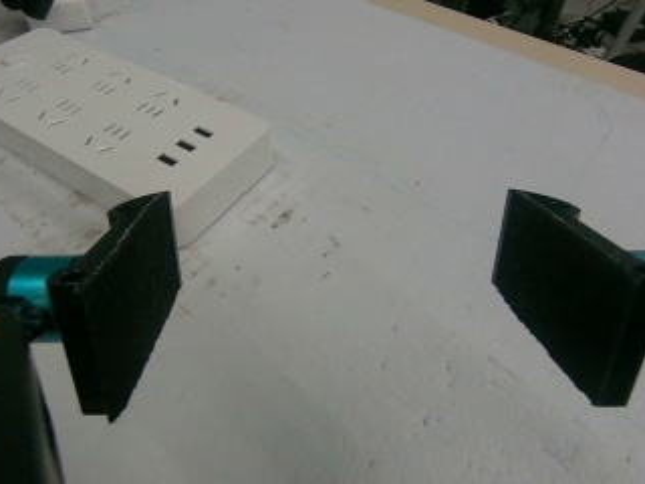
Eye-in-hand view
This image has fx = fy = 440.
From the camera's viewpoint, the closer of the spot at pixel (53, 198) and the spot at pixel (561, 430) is the spot at pixel (561, 430).
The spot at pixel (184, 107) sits 25.2 cm from the camera.
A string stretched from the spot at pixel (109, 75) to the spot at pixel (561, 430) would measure 30.8 cm.
